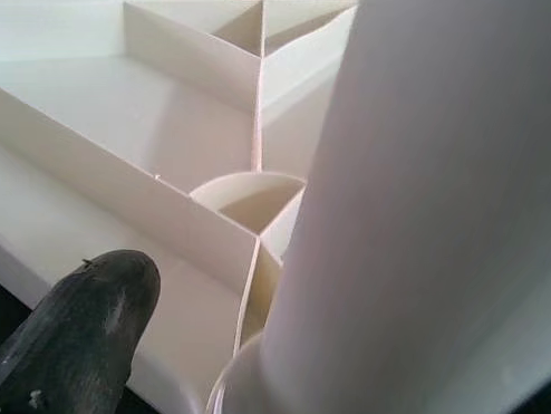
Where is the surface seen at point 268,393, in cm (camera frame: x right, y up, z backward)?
(-0.1, -2.7, -6.4)

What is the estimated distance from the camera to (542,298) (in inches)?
2.17

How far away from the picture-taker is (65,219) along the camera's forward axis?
150 millimetres

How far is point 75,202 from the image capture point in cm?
15.8

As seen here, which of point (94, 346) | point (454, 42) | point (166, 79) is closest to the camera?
point (454, 42)

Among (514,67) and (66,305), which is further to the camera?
(66,305)

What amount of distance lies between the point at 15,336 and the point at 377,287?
53 millimetres

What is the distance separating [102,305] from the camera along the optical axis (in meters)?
0.070

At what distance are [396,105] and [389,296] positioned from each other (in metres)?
0.024

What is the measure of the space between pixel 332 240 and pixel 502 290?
2.1cm

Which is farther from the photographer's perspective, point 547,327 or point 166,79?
point 166,79

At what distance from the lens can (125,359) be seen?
69 millimetres

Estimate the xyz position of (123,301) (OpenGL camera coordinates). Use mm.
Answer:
(-26, -16, -74)

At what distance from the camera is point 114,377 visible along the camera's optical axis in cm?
6.5

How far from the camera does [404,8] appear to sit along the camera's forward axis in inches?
1.70

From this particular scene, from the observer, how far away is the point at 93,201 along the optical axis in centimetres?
15.9

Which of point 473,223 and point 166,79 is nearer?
point 473,223

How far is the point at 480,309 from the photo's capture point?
5.7cm

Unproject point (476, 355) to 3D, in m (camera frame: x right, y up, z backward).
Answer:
(0.027, -0.020, -0.061)

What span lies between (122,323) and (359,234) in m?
0.042

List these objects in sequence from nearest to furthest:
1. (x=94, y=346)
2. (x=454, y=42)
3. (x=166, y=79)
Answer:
(x=454, y=42) → (x=94, y=346) → (x=166, y=79)

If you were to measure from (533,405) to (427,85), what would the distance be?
49mm
